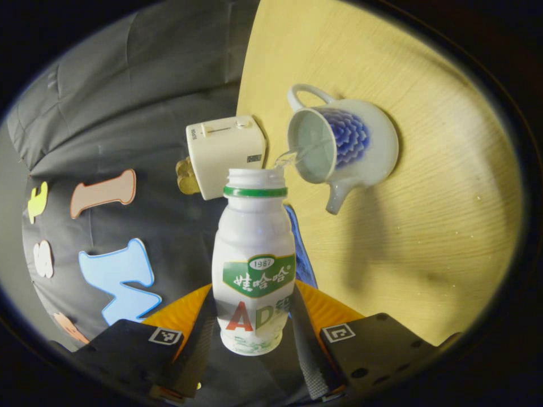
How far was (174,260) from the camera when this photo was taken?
1.466ft

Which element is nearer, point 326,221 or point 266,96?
point 326,221

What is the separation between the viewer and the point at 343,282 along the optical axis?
0.930 feet

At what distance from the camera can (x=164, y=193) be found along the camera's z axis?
516 mm

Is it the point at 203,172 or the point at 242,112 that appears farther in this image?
the point at 242,112

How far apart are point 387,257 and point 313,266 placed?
0.20 m

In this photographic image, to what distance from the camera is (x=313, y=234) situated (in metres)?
0.35

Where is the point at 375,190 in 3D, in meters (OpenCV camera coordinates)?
(0.125, -0.018, 0.193)

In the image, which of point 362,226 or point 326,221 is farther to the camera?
point 326,221

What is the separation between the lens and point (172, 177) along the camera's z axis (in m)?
0.55

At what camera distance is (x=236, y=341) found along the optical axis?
0.10m

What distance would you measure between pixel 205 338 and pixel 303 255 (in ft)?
1.11

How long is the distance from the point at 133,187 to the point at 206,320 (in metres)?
0.61

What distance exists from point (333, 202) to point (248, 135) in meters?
0.30

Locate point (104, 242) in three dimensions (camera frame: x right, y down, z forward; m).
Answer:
(-0.517, 0.138, 0.381)

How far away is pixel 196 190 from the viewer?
0.48 metres

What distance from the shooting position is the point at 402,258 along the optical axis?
16.6 cm

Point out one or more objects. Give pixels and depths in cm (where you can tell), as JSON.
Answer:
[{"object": "white water bottle", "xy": [254, 248]}, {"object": "wooden table", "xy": [423, 225]}, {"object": "teapot", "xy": [360, 147]}, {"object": "blue strip", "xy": [301, 255], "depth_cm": 38.9}]
